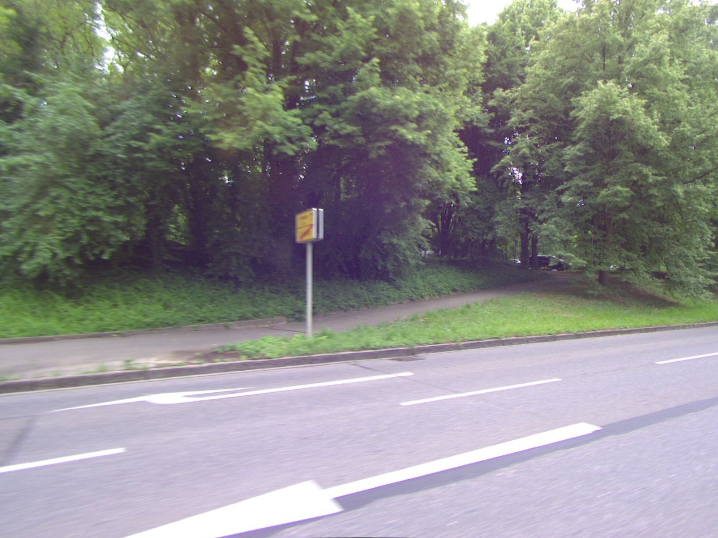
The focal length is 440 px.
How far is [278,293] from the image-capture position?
1451cm

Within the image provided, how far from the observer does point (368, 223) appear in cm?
1691

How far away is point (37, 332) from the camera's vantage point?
9.15 metres

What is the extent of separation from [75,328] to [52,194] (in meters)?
3.03

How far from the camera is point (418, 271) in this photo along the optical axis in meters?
21.6

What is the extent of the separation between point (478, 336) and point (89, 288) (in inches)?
394

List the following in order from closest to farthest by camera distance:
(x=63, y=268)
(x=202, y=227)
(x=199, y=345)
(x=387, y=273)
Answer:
(x=199, y=345)
(x=63, y=268)
(x=202, y=227)
(x=387, y=273)

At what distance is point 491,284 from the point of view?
22914 mm

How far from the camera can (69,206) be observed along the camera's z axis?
10292 millimetres

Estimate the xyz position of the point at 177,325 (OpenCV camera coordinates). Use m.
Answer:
(-4.50, 1.35, 11.06)

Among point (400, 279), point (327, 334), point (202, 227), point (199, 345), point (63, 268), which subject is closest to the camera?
point (199, 345)

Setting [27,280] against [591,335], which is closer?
[27,280]

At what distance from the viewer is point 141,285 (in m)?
12.5

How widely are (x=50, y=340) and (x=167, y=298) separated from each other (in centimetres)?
368

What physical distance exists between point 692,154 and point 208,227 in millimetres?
18410

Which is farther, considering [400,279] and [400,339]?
[400,279]

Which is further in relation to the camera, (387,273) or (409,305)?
(387,273)

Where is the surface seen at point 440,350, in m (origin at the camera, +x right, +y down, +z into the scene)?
(1.68, 1.61, 9.03)

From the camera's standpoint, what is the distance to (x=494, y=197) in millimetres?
23083

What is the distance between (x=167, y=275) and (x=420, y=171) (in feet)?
26.9

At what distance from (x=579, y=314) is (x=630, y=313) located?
1.83 metres

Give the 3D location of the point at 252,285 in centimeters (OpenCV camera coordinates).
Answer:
(-350, 54, 1460)

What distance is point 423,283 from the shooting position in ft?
64.1
